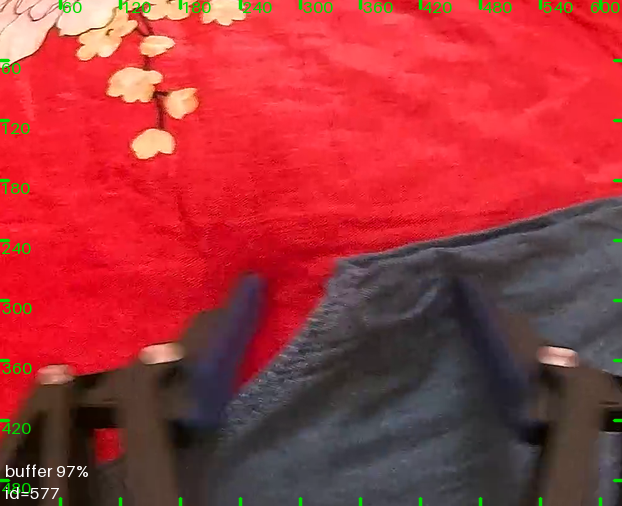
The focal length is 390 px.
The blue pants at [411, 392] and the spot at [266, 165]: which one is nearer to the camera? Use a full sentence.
Between the blue pants at [411, 392] and the spot at [266, 165], the one more in the foreground is the blue pants at [411, 392].
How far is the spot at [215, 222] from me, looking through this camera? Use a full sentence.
In camera coordinates, the spot at [215, 222] has a depth of 124 mm.
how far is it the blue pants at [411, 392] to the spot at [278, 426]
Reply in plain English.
Straight-line distance, the blue pants at [411, 392] to the spot at [278, 426]: 37 mm.
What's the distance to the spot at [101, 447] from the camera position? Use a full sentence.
The spot at [101, 447] lies at roughly 96 mm from the camera.
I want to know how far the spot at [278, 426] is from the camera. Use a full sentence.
The depth of the spot at [278, 426] is 93 mm.
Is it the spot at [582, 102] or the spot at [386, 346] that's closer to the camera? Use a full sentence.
Of the spot at [386, 346] and the spot at [582, 102], the one nearer the lens is the spot at [386, 346].
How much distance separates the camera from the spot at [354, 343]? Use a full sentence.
From the lens, the spot at [354, 343] is about 100 mm away.
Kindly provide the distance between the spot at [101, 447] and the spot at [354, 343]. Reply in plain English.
Straight-line distance, the spot at [101, 447] to the spot at [354, 343]: 86 mm.
